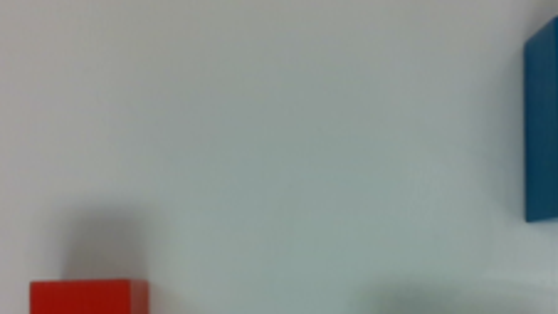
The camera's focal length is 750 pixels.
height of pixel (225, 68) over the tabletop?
approximately 0 mm

